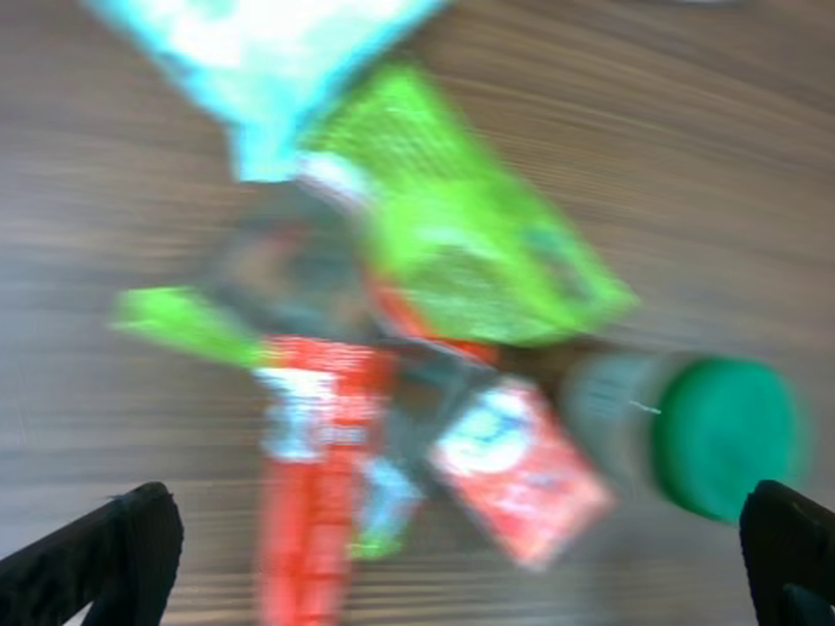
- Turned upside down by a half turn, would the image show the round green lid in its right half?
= no
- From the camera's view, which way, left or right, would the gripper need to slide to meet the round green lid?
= right
